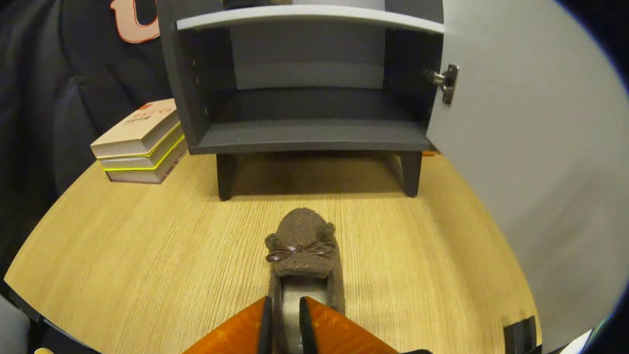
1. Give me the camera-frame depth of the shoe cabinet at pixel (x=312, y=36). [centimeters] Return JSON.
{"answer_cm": 45.0}
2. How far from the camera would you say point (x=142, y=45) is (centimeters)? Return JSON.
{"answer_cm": 54.4}
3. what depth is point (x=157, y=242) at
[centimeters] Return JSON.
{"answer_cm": 29.6}
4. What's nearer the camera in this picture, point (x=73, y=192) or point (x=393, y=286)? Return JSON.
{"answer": "point (x=393, y=286)"}
